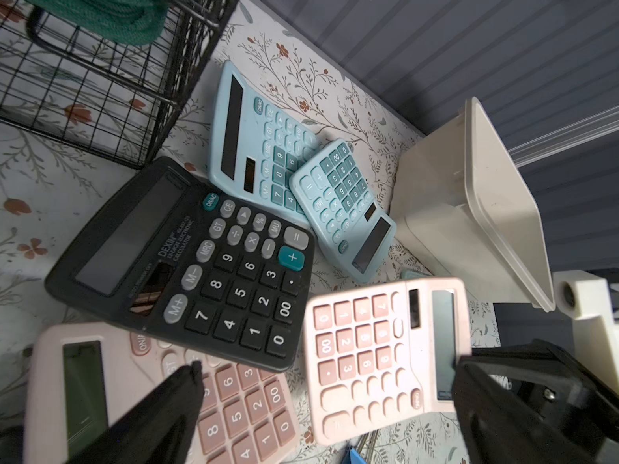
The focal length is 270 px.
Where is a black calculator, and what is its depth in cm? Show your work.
Location: (186, 265)
Endpoints: (161, 339), (224, 194)
Size in the image = √((224 - 161)² + (339 - 194)²) = 158 px
True size ≈ 10.5 cm
Distance = focal length · true size / size in the image = 270 · 10.5 / 158 = 17.9 cm
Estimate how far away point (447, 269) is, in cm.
42.8
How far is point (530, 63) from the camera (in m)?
0.478
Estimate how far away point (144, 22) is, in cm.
14.5
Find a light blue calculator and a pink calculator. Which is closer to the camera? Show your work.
Light blue calculator: pixel (354, 230), depth ≈ 32.9 cm
Pink calculator: pixel (386, 336), depth ≈ 21.2 cm
Comparison: 21.2 < 32.9
Closer: pink calculator
